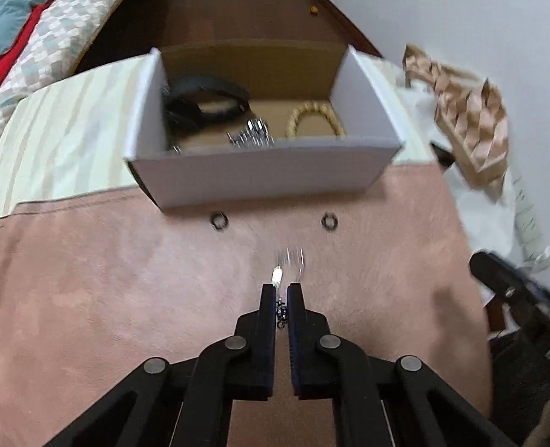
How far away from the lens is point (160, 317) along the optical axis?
0.530ft

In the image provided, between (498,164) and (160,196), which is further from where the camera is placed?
(498,164)

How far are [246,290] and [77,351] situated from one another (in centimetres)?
14.5

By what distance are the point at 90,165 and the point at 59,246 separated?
3.12 inches

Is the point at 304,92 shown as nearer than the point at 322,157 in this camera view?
No

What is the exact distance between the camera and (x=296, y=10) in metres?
1.166

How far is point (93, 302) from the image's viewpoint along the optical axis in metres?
0.156

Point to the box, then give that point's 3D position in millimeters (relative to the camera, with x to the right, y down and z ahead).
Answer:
(264,176), at (-7, -31, 171)

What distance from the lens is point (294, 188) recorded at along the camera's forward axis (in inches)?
7.71

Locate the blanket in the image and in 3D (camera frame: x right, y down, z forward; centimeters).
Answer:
(107, 296), at (-12.4, 5.4, 16.0)

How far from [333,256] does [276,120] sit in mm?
136

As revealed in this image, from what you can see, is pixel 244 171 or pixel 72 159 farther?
pixel 72 159

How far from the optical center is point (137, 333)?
0.154 meters

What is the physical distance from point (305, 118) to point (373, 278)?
0.159 m

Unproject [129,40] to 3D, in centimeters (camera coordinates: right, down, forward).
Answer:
(-73.2, -91.3, 91.3)

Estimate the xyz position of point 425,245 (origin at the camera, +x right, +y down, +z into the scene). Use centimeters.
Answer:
(13.6, 2.0, 20.8)

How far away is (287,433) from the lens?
140mm

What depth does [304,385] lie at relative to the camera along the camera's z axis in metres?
0.061

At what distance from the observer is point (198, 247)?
18.4 cm
